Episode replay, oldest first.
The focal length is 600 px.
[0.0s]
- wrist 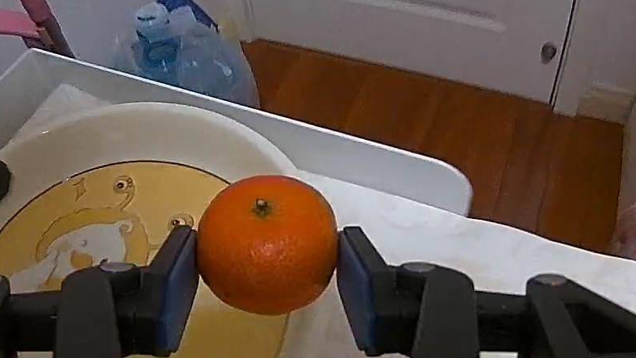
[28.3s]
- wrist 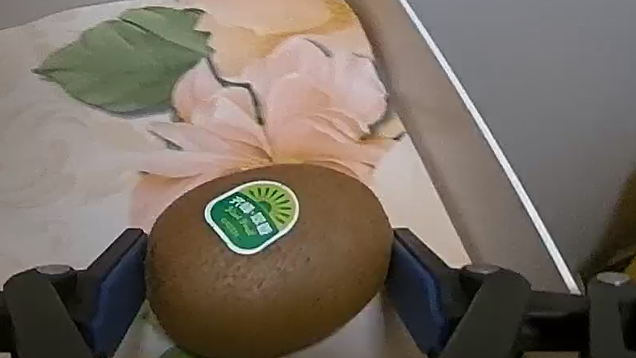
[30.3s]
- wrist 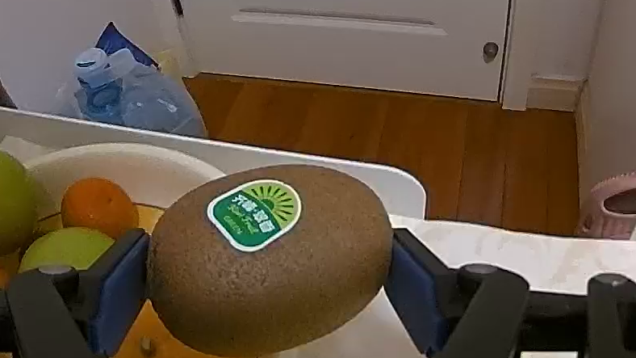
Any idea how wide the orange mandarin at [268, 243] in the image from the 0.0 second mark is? Roughly 0.031 m.
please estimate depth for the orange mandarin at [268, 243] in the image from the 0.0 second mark Roughly 0.123 m.
